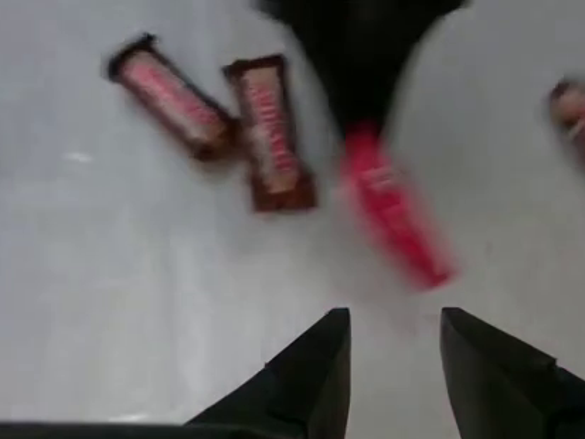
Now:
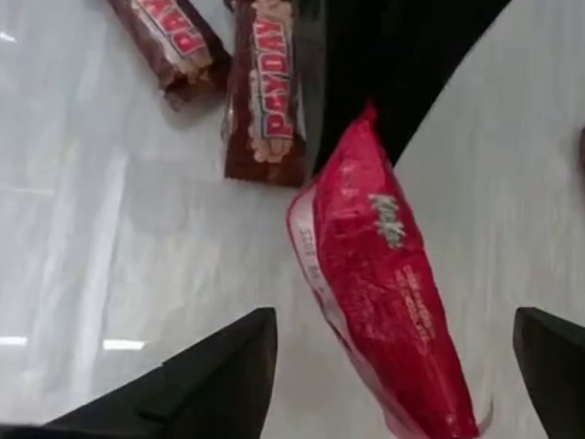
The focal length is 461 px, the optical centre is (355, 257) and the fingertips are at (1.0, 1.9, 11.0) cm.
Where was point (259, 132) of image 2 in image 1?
[270, 170]
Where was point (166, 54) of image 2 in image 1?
[192, 132]
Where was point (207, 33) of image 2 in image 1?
[218, 108]
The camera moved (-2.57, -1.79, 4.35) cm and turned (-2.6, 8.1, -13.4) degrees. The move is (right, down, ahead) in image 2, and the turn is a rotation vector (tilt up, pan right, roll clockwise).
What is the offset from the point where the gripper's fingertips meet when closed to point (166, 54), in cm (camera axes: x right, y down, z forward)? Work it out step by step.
Match in image 1: (192, 132)
Lens distortion: small
Corrected for the turn = (192, 132) rotated by (2.6, -8.1, 13.4) degrees = (151, 56)
Disparity in x = 151 - 166 = -15 px
Pixels from centre = 151 - 355 = -204 px
Depth = (focal length · move right - pixels from centre · move ahead) / disparity = (461 · (-2.57) - (-204) · 4.35) / (-15) = (-1184.77 - (-887.4)) / (-15) = -297.37 / (-15) = 19.8 cm
Right of the camera ≈ -8.2 cm
Down from the camera ≈ -8.8 cm
Offset = (right, down, depth) - fingertips = (-8.2, -8.8, 19.8) - (1.0, 1.9, 11.0) = (-9.2, -10.7, 8.8) cm
Would the fingertips close on that exact spot? no
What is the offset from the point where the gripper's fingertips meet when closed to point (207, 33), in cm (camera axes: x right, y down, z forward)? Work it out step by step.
Match in image 1: (218, 108)
Lens distortion: small
Corrected for the turn = (218, 108) rotated by (2.6, -8.1, 13.4) degrees = (185, 39)
Disparity in x = 185 - 207 = -22 px
Pixels from centre = 185 - 355 = -170 px
Depth = (focal length · move right - pixels from centre · move ahead) / disparity = (461 · (-2.57) - (-170) · 4.35) / (-22) = (-1184.77 - (-739.5)) / (-22) = -445.27 / (-22) = 20.2 cm
Right of the camera = (x - centre x) · depth / focal length = (207 - 355) · 20.2 / 461 = -6.5 cm
Down from the camera = (y - centre y) · depth / focal length = (33 - 257) · 20.2 / 461 = -9.8 cm
Offset = (right, down, depth) - fingertips = (-6.5, -9.8, 20.2) - (1.0, 1.9, 11.0) = (-7.5, -11.7, 9.2) cm
Would the fingertips close on that exact spot? no
